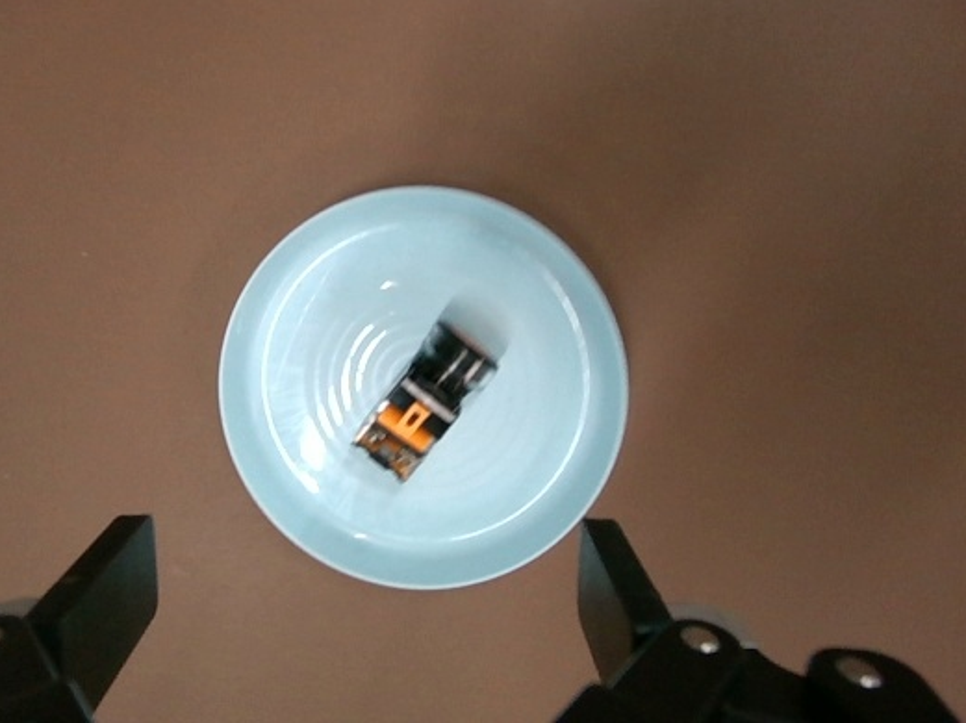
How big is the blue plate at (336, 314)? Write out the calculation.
Physical size ≈ 18.5 cm
Edges: (221, 388), (625, 388)
Apparent size = 625 - 221 = 404 px
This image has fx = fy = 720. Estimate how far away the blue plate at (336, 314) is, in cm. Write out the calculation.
Distance = focal length * physical size / apparent size = 720 * 18.5 / 404 = 33.0 cm
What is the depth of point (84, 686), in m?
0.116
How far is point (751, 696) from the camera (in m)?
0.097
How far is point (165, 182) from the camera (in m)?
0.343
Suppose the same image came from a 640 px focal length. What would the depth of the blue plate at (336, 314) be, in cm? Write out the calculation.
Distance = focal length * physical size / apparent size = 640 * 18.5 / 404 = 29.3 cm
